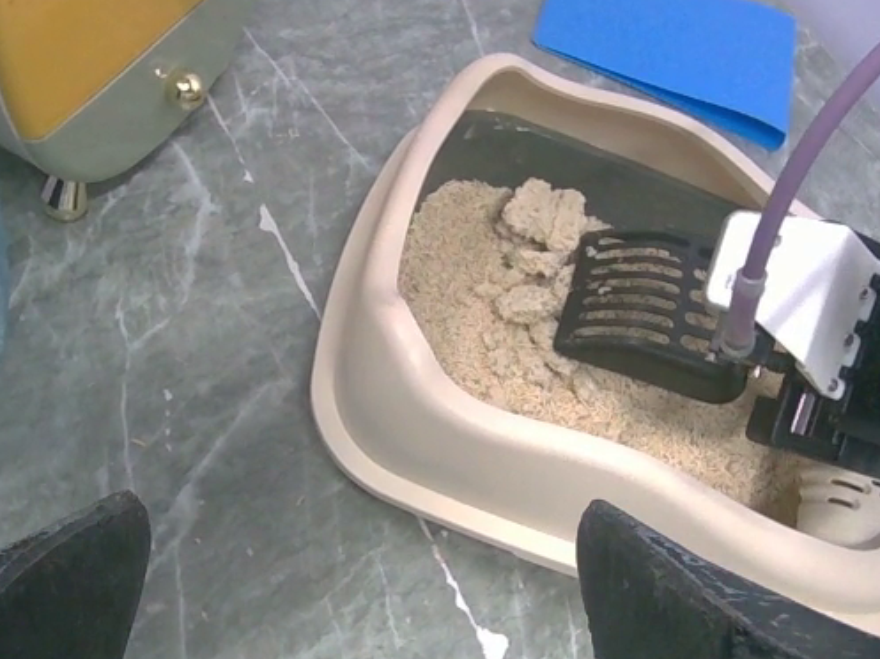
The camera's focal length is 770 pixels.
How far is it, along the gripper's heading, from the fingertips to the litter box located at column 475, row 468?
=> About 12.8 cm
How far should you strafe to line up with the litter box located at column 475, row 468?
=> 4.4 cm right
